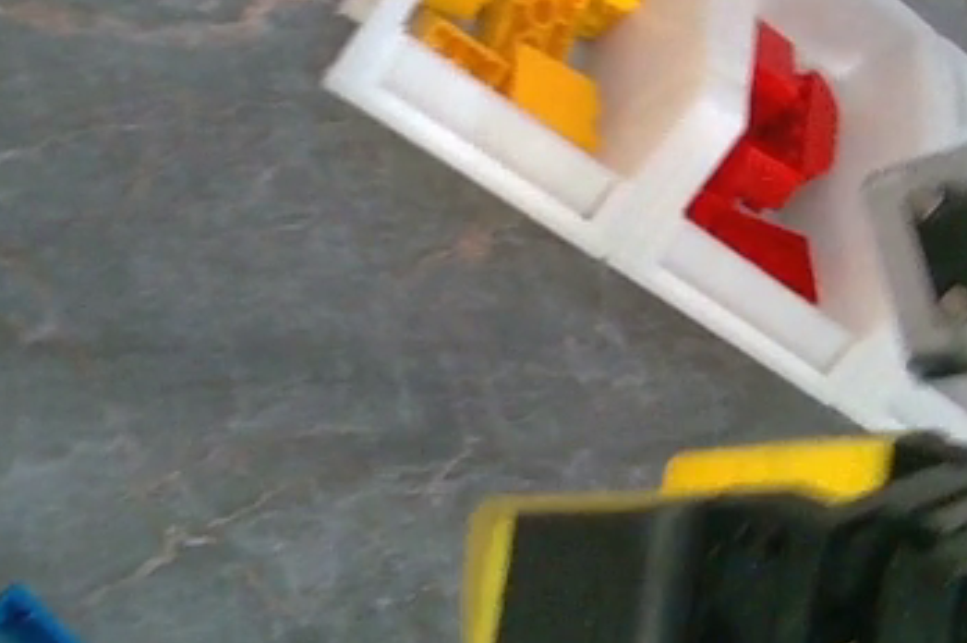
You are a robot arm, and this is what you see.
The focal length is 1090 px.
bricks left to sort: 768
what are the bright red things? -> plastic toy bricks
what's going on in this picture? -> a white divided tray holding yellow and red plastic bricks sits on a grey stone-look surface, with a black and yellow gripper at the bottom right and a bit of something blue in the bottom left corner.
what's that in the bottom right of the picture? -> a black and yellow gripper
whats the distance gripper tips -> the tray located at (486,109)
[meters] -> around 0.280 m
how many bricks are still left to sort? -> there are 768 bricks left to sort.
